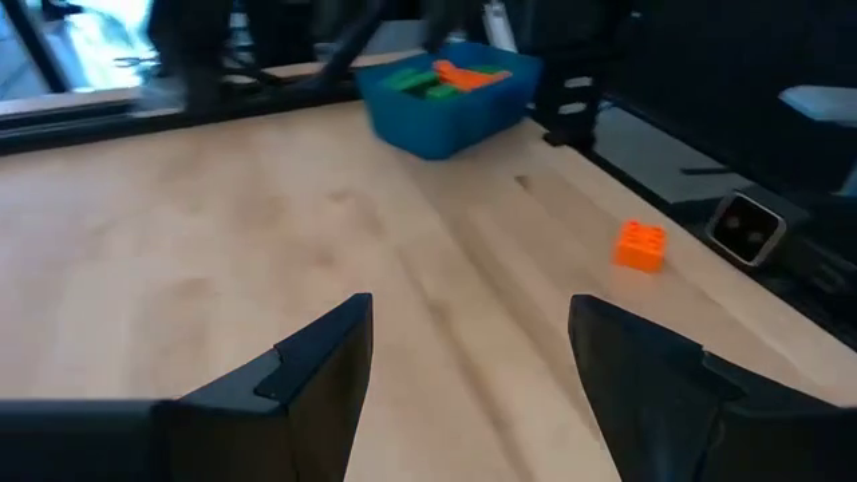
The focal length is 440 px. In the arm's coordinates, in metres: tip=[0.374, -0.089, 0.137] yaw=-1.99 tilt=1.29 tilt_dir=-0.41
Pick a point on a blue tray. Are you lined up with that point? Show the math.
Blue tray: at (449, 93)
Going straight down, the gripper lands: below the picture
Offset right in the picture ≈ 0.004 m
Offset up in the picture ≈ 0.369 m
Picture right, in the arm's axes = (cos(yaw), sin(yaw)) = (cos(-1.99), sin(-1.99)) = (-0.407, -0.913)
Picture up, in the arm's axes = (-sin(yaw), cos(yaw)) = (0.913, -0.407)
Move = offset right × picture right + offset up × picture up = 0.004 × (-0.407, -0.913) + 0.369 × (0.913, -0.407) = (0.335, -0.154) m
Target = tip + move = (0.374, -0.089) + (0.335, -0.154) = (0.709, -0.243) m
Distance to move = √(0.335² + (-0.154)²) = 0.369 m
Lined up (within 0.02 m)? 0.369 ≥ 0.02, so no
